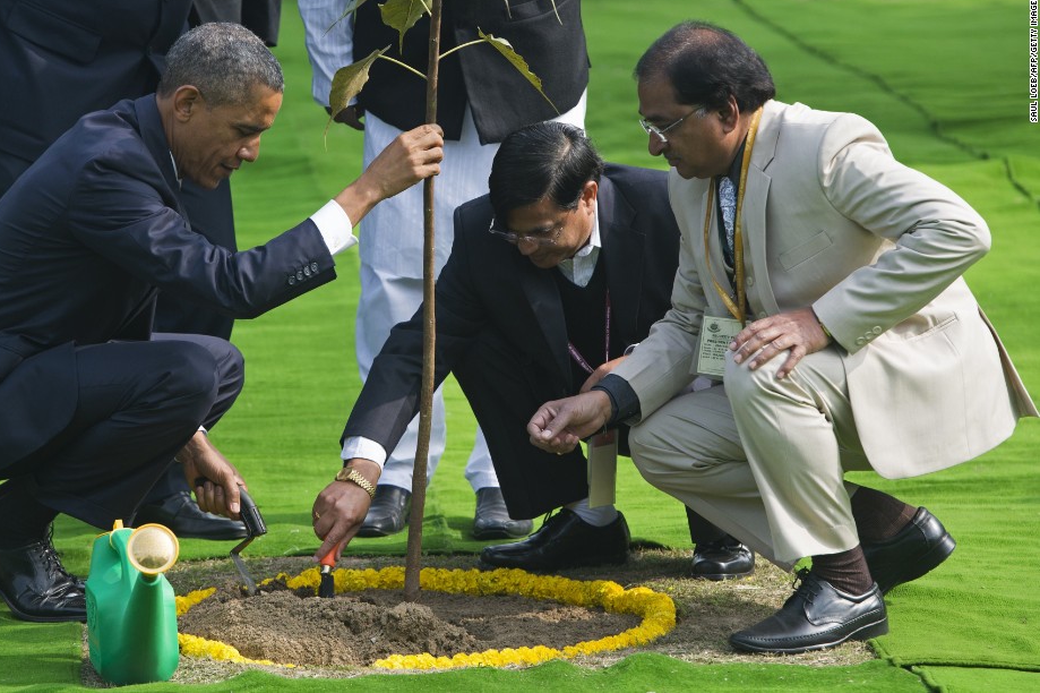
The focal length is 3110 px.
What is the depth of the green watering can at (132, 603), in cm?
560.9
